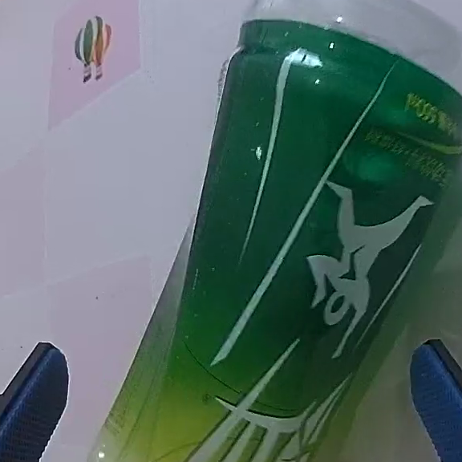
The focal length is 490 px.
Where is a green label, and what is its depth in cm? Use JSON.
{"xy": [336, 152], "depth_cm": 9.6}
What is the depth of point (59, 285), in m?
0.254
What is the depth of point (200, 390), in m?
0.108
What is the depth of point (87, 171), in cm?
25.2
